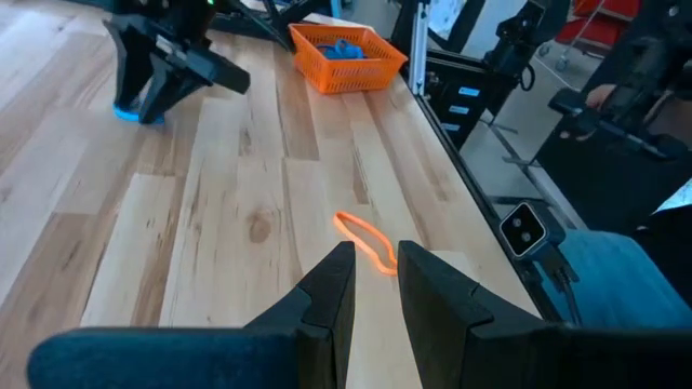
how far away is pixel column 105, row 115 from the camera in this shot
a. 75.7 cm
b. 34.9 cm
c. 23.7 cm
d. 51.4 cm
b

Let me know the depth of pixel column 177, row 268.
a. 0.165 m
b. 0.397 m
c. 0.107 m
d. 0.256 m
d

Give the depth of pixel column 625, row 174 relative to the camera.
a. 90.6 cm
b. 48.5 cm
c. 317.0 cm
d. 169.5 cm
d

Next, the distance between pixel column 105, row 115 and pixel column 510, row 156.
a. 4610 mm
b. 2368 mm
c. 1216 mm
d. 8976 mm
b

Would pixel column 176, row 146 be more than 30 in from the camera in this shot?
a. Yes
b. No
b

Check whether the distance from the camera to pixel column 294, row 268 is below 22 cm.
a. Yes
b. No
b

